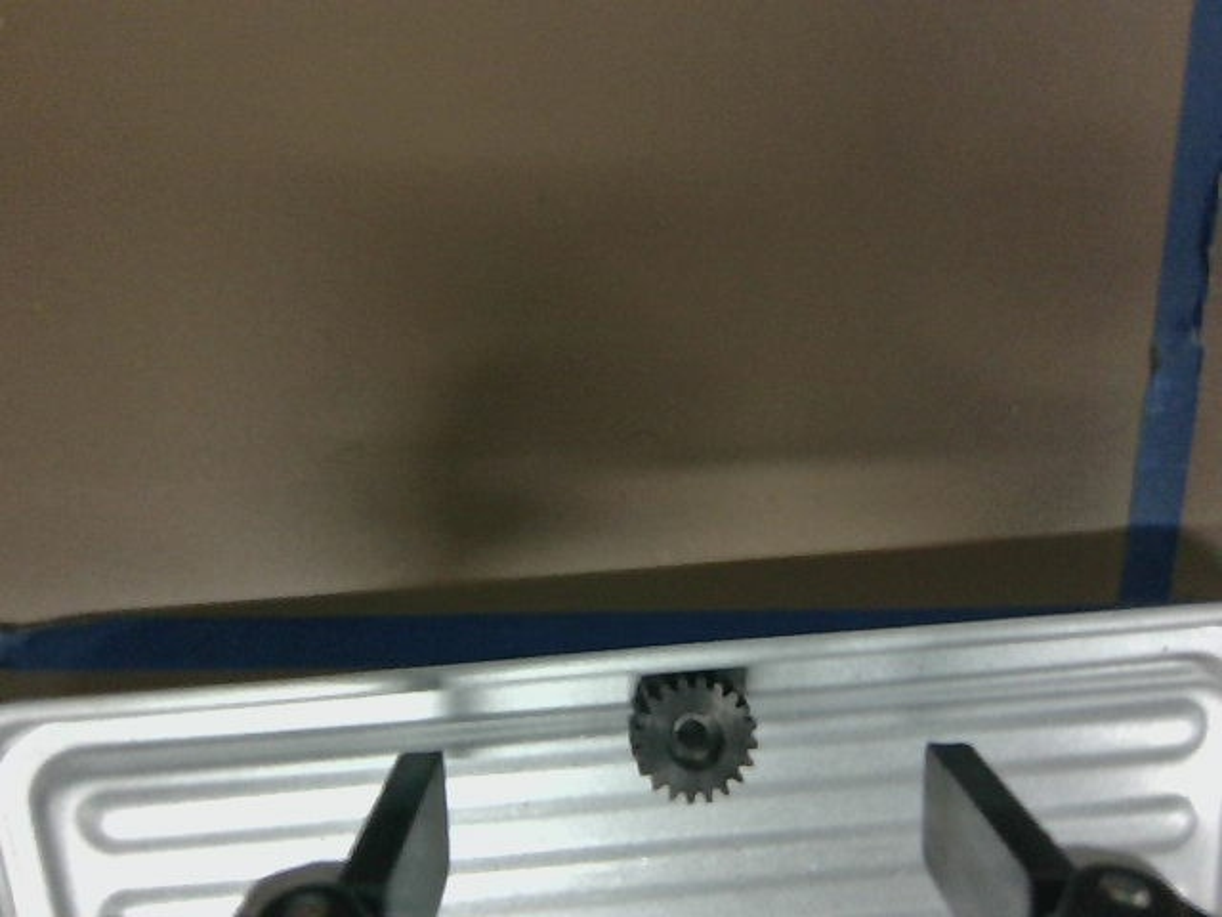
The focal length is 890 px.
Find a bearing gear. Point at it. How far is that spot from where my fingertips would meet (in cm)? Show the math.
Where the fingertips would meet: at (680, 778), depth ≈ 16.0 cm
Bearing gear: at (690, 726), depth ≈ 15.1 cm
Ahead = object depth - fingertip depth = 15.1 - 16.0 = -0.9 cm
Right of the fingertips ≈ 0.1 cm
Down from the fingertips ≈ -1.2 cm
Straight-line distance = √(ahead² + right² + down²) = √((-0.9)² + 0.1² + (-1.2)²) = 1.5 cm
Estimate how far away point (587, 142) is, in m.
0.142
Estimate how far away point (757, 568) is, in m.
0.158
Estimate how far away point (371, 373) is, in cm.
14.7
